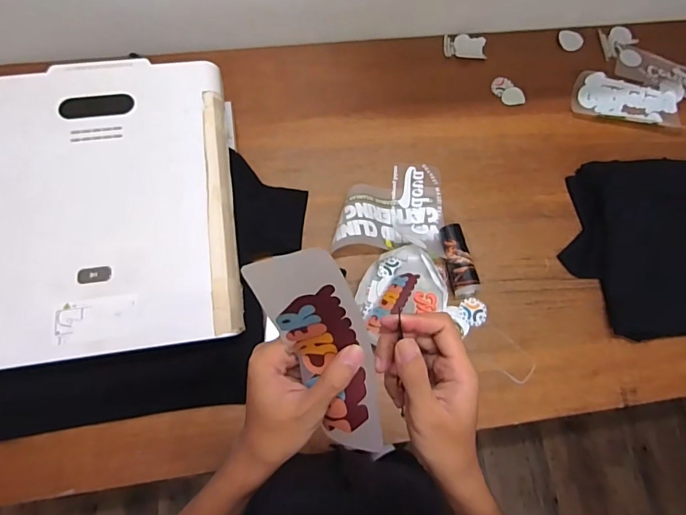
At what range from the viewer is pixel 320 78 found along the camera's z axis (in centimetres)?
101.5

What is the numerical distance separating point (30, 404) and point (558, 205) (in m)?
1.082

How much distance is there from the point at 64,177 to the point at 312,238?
0.434 metres

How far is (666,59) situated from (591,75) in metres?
0.223

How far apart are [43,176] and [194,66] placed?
1.013 feet

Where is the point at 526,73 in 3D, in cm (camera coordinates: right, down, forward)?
(44.0, -44.3, 102.2)

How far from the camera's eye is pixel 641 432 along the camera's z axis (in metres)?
1.557

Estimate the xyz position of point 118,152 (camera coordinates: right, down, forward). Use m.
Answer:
(-0.373, -0.174, 0.705)

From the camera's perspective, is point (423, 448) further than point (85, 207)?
No

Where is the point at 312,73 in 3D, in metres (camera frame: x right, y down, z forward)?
(-0.074, -0.442, 1.020)

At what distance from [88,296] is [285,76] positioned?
66.4 centimetres

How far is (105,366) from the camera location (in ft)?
2.454

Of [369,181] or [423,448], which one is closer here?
[423,448]

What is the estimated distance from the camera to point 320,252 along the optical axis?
248 mm

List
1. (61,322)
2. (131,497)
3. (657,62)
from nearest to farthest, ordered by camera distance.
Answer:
(61,322)
(657,62)
(131,497)

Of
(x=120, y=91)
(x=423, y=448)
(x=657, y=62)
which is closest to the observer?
(x=423, y=448)

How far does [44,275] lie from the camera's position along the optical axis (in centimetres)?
62.7

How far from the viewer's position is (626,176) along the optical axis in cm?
86.6

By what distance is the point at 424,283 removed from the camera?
81.5 cm

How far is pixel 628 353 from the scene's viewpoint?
0.831 metres

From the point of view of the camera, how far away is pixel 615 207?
85.2 cm

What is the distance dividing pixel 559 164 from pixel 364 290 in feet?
1.789
